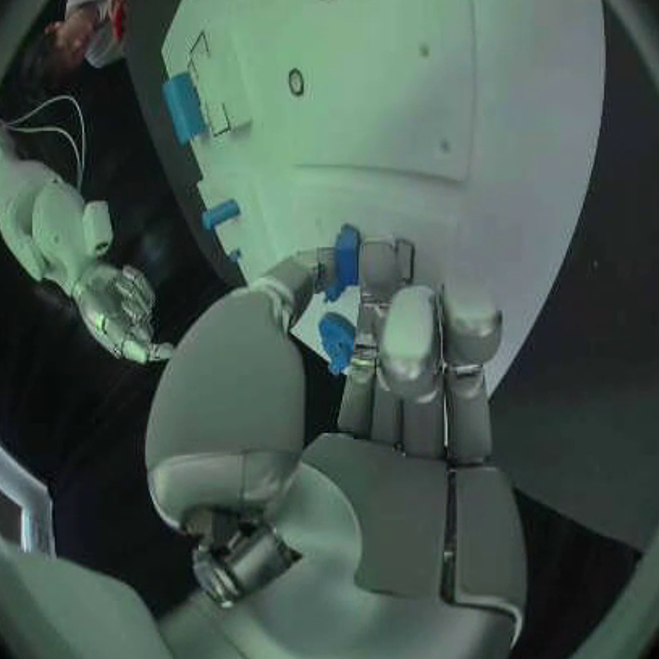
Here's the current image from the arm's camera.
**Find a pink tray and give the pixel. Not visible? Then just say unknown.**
unknown

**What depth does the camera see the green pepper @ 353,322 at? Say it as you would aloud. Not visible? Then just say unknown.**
unknown

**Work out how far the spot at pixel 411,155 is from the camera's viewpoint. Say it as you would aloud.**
Eight centimetres

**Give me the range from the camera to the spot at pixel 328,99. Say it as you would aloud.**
Eight centimetres

